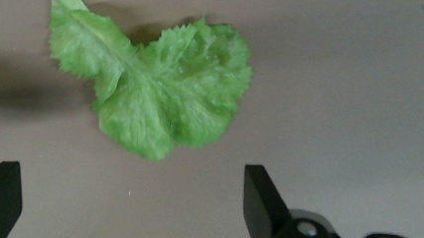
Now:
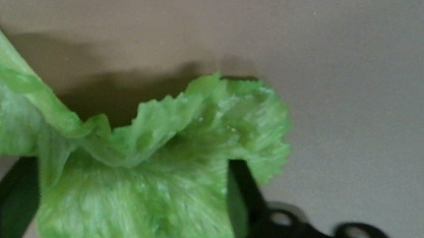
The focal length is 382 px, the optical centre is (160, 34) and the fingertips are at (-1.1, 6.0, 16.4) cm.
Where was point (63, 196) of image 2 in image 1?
[117, 101]
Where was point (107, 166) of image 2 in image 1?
[142, 81]
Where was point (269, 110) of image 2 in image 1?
[236, 43]
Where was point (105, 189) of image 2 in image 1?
[142, 97]
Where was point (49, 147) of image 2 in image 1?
[109, 70]
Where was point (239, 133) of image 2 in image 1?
[219, 58]
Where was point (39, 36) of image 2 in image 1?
[103, 4]
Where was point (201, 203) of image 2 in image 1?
[200, 105]
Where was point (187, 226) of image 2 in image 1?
[192, 120]
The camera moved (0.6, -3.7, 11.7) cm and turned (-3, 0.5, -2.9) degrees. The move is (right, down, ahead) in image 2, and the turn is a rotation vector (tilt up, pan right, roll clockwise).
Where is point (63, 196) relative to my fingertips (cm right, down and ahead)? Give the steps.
Match in image 1: (117, 101)
Lens distortion: small
Corrected for the turn = (117, 101) rotated by (3, -0.5, 2.9) degrees = (111, 78)
Disparity in y = 78 - 196 = -118 px
Pixels from centre = 78 - 34 = 44 px
Depth = (focal length * move down - pixels from centre * move ahead) / disparity = (382 * (-3.7) - 44 * 11.7) / (-118) = (-1413.4 - 514.8) / (-118) = -1928.2 / (-118) = 16.3 cm
Right of the camera = (x - centre x) * depth / focal length = (63 - 160) * 16.3 / 382 = -4.1 cm
Down from the camera = (y - centre y) * depth / focal length = (196 - 34) * 16.3 / 382 = 6.9 cm
Offset = (right, down, depth) - fingertips = (-4.1, 6.9, 16.3) - (-1.1, 6.0, 16.4) = (-3.0, 0.9, -0.1) cm
Would closing now pinch that exact spot? maybe
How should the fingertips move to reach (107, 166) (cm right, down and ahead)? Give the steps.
Match in image 1: (142, 81)
Lens distortion: small
Corrected for the turn = (142, 81) rotated by (3, -0.5, 2.9) degrees = (137, 60)
Disparity in y = 60 - 166 = -106 px
Pixels from centre = 60 - 34 = 26 px
Depth = (focal length * move down - pixels from centre * move ahead) / disparity = (382 * (-3.7) - 26 * 11.7) / (-106) = (-1413.4 - 304.2) / (-106) = -1717.6 / (-106) = 16.2 cm
Right of the camera = (x - centre x) * depth / focal length = (107 - 160) * 16.2 / 382 = -2.2 cm
Down from the camera = (y - centre y) * depth / focal length = (166 - 34) * 16.2 / 382 = 5.6 cm
Offset = (right, down, depth) - fingertips = (-2.2, 5.6, 16.2) - (-1.1, 6.0, 16.4) = (-1.1, -0.4, -0.2) cm
Would closing now pinch that exact spot? yes
